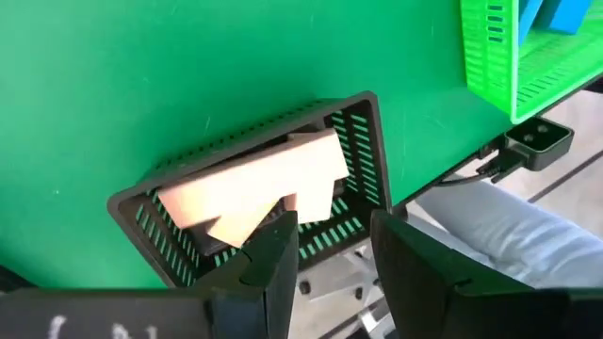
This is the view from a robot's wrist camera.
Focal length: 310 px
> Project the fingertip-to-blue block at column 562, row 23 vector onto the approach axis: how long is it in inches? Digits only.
7.0
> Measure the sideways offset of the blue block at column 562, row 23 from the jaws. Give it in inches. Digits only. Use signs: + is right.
+7.8
